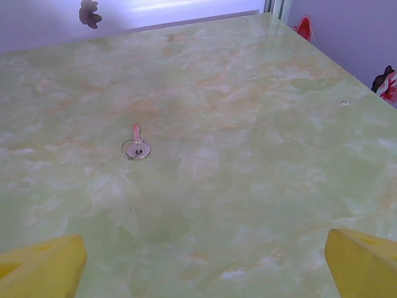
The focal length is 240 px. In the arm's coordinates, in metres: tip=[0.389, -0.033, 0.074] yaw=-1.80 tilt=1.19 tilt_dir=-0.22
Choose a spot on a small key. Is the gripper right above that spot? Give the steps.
Small key: at (136, 144)
Going straight down, the gripper lands at: (208, 288)
Error right in the picture ≈ -0.060 m
Error up in the picture ≈ 0.114 m
Picture right, in the arm's axes = (cos(yaw), sin(yaw)) = (cos(-1.80), sin(-1.80)) = (-0.227, -0.974)
Picture up, in the arm's axes = (-sin(yaw), cos(yaw)) = (0.974, -0.227)
Move = error right × picture right + error up × picture up = -0.060 × (-0.227, -0.974) + 0.114 × (0.974, -0.227) = (0.125, 0.033) m
Target = tip + move = (0.389, -0.033) + (0.125, 0.033) = (0.514, 0.000) m
Distance to move = √(0.125² + 0.033²) = 0.129 m
Lined up (within 0.02 m)? 0.129 ≥ 0.02, so no
